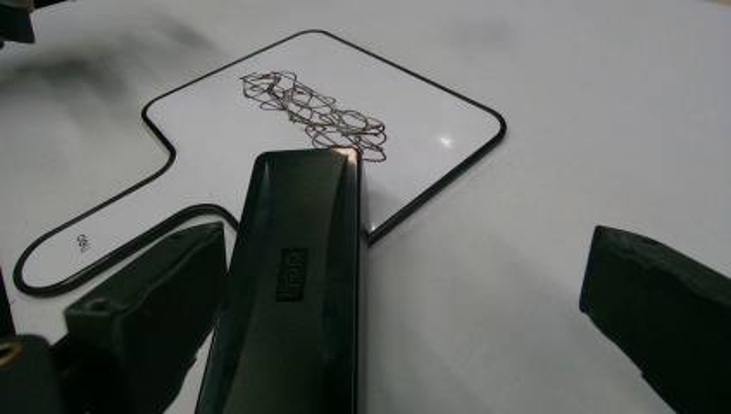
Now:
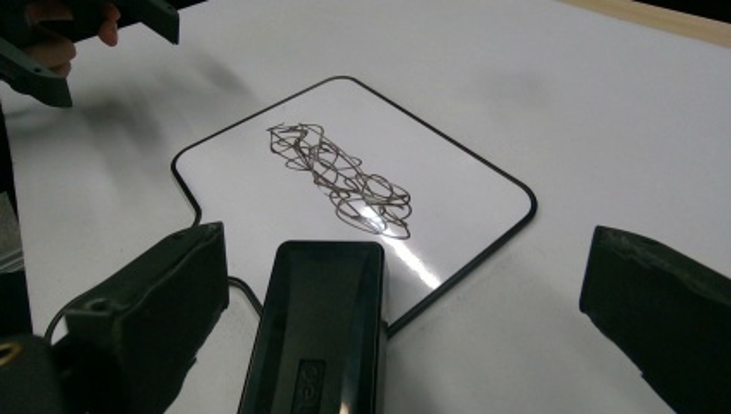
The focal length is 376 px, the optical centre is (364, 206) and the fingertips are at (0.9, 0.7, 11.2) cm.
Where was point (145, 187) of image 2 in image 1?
[115, 133]
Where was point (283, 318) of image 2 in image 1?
[263, 216]
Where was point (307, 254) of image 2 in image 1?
[285, 161]
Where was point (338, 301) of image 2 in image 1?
[318, 198]
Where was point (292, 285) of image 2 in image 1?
[271, 188]
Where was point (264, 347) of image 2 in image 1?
[245, 243]
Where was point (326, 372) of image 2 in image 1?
[308, 257]
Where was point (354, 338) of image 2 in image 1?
[335, 228]
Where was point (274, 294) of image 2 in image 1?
[254, 198]
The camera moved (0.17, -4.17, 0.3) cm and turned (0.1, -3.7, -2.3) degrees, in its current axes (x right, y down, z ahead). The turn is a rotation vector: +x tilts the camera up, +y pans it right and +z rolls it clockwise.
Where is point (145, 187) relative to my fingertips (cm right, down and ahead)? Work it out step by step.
In image 1: (115, 133)
Lens distortion: small
Corrected for the turn = (115, 133) rotated by (-0.1, 3.7, 2.3) degrees = (152, 127)
Parallax in y = 127 - 187 = -60 px
Pixels from centre = 127 - 206 = -79 px
Depth = (focal length * move down - pixels from centre * move ahead) / parallax = (376 * (-4.17) - (-79) * 0.3) / (-60) = (-1567.92 - (-23.7)) / (-60) = -1544.22 / (-60) = 25.7 cm
Right of the camera ≈ -15.1 cm
Down from the camera ≈ -1.4 cm
Offset = (right, down, depth) - fingertips = (-15.1, -1.4, 25.7) - (0.9, 0.7, 11.2) = (-16.0, -2.1, 14.5) cm
Between the fingers? no
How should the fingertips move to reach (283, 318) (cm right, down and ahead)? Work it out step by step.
In image 1: (263, 216)
Lens distortion: small
Corrected for the turn = (263, 216) rotated by (-0.1, 3.7, 2.3) degrees = (288, 213)
Parallax in y = 213 - 318 = -105 px
Pixels from centre = 213 - 206 = 7 px
Depth = (focal length * move down - pixels from centre * move ahead) / parallax = (376 * (-4.17) - 7 * 0.3) / (-105) = (-1567.92 - 2.1) / (-105) = -1570.02 / (-105) = 15.0 cm
Right of the camera = (x - centre x) * depth / focal length = (283 - 364) * 15.0 / 376 = -3.2 cm
Down from the camera = (y - centre y) * depth / focal length = (318 - 206) * 15.0 / 376 = 4.5 cm
Offset = (right, down, depth) - fingertips = (-3.2, 4.5, 15.0) - (0.9, 0.7, 11.2) = (-4.1, 3.8, 3.8) cm
Between the fingers? no
